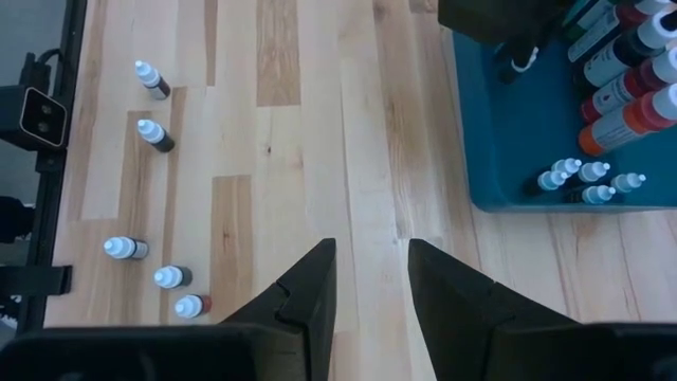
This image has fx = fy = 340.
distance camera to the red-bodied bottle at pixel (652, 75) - 29.7 centimetres
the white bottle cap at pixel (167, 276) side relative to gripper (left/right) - left
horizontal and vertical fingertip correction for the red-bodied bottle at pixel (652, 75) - right 26.2 centimetres and up 4.7 centimetres
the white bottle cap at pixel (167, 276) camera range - 27.6 centimetres
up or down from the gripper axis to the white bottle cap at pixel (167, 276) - down
